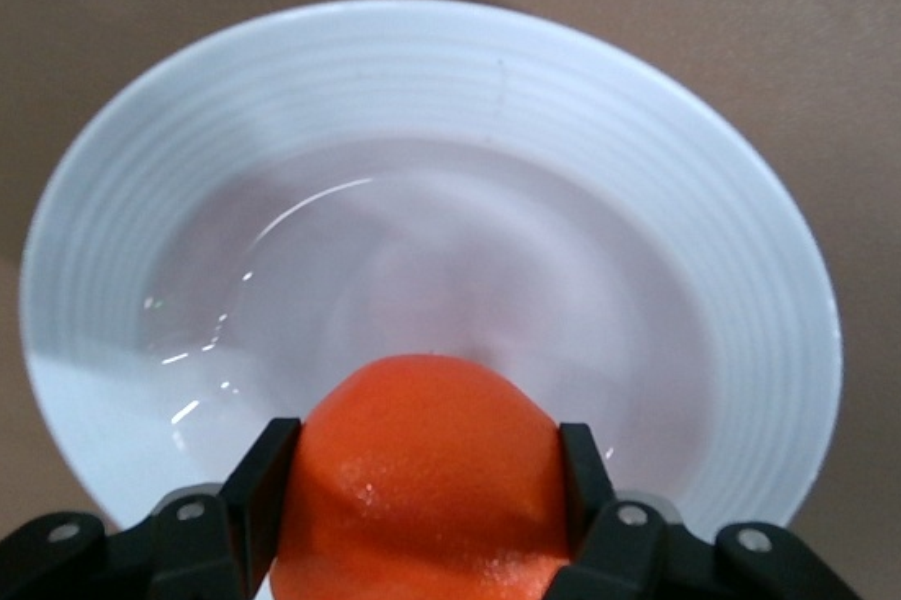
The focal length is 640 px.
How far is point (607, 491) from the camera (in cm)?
12.4
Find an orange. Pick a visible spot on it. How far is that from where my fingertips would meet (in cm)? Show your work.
Where the fingertips would meet: pixel (429, 472), depth ≈ 16.4 cm
Orange: pixel (425, 510), depth ≈ 12.5 cm
Ahead = object depth - fingertip depth = 12.5 - 16.4 = -3.9 cm
Right of the fingertips ≈ 0.2 cm
Down from the fingertips ≈ -0.7 cm
Distance = √(ahead² + right² + down²) = √((-3.9)² + 0.2² + (-0.7)²) = 4.0 cm
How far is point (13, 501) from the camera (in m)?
0.244
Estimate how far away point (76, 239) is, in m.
0.162
